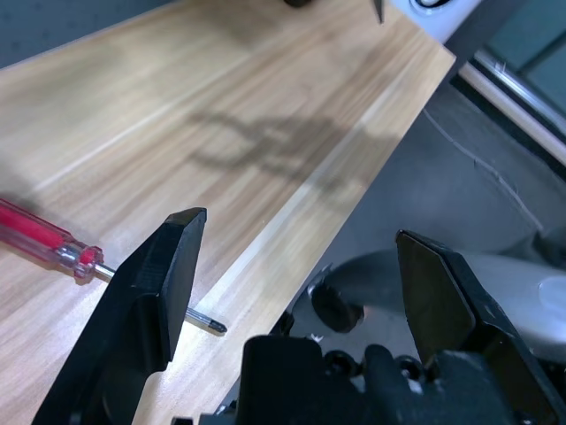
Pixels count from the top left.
Of pixel [204, 233] and pixel [98, 314], which has the smaller depth?

pixel [98, 314]

Of pixel [531, 227] and pixel [355, 116], which has the smaller depth?

pixel [355, 116]

Of pixel [378, 221] and pixel [255, 256], which has the smaller depth?

pixel [255, 256]

Say the depth of pixel [32, 307]. Roughly is fine.

about 222 mm

